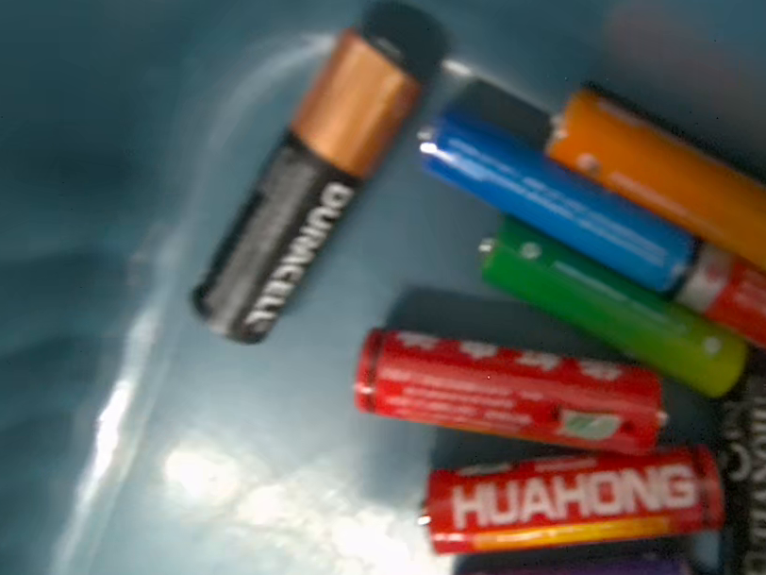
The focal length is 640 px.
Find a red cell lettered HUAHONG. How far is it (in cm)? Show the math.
Location: (569, 498)
Edge pixels: (425, 514), (721, 487)
Apparent size = sqrt((721 - 425)**2 + (514 - 487)**2) = 297 px
True size ~ 4.8 cm
Distance from the camera = focal length * true size / apparent size = 640 * 4.8 / 297 = 10.3 cm
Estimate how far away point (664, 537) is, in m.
0.114
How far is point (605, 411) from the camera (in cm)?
9.7
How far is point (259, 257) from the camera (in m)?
0.100
